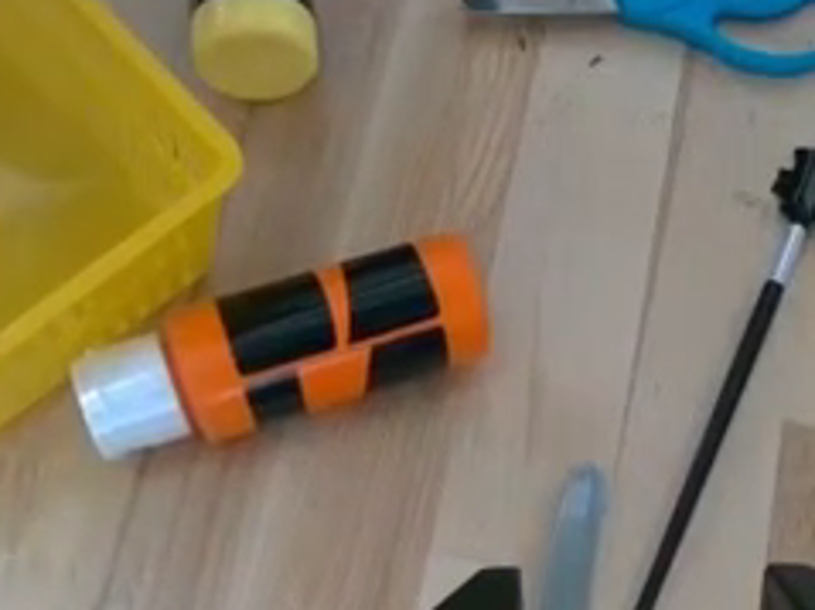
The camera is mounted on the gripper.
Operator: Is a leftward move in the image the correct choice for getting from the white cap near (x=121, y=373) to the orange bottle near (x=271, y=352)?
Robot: No.
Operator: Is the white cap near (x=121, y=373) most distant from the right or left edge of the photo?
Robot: Right.
